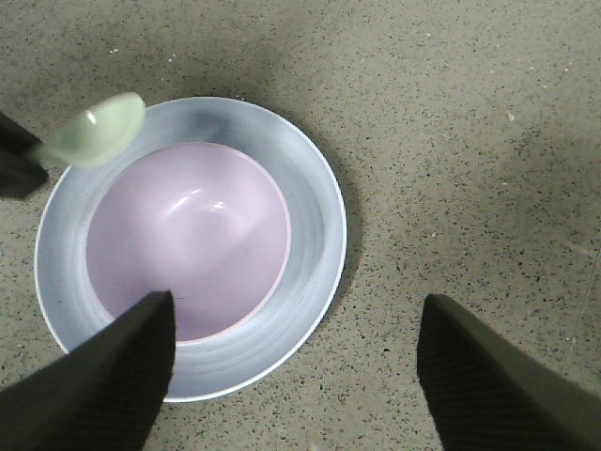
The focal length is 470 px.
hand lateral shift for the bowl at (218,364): left 5.4 cm
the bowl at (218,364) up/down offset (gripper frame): down 14.0 cm
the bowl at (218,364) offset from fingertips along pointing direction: 15.5 cm
